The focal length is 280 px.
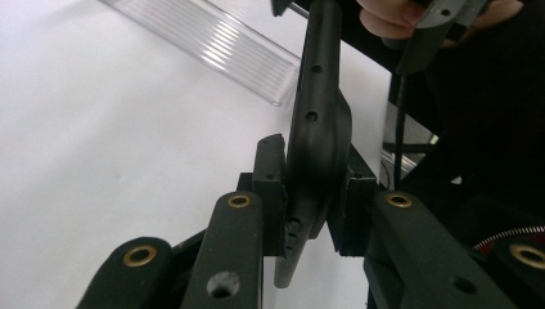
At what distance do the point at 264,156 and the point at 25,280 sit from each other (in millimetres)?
187

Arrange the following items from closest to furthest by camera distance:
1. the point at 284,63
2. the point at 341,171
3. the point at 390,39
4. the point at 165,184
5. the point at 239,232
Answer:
the point at 239,232 < the point at 341,171 < the point at 390,39 < the point at 165,184 < the point at 284,63

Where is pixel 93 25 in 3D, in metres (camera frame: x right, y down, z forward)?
(-0.189, -0.137, 0.292)

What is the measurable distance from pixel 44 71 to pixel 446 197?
45.1cm

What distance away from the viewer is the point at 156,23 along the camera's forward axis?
328mm

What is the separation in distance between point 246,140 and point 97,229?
0.507 ft

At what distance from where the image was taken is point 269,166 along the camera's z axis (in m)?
0.088

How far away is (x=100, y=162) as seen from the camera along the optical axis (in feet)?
0.743

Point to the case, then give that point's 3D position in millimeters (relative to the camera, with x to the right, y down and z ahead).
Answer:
[321, 116], at (14, -11, 80)

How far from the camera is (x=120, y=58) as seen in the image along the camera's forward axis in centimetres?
28.5

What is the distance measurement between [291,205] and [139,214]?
0.573 ft

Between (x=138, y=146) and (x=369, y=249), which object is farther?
(x=138, y=146)

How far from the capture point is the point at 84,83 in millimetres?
255

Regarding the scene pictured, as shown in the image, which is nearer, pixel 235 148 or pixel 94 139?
pixel 94 139

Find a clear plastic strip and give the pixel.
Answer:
(212, 52)

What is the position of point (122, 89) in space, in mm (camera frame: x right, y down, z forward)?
(-145, -63, 269)

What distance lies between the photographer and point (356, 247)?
3.29 inches

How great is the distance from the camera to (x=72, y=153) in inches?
8.70

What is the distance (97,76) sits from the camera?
26.4cm
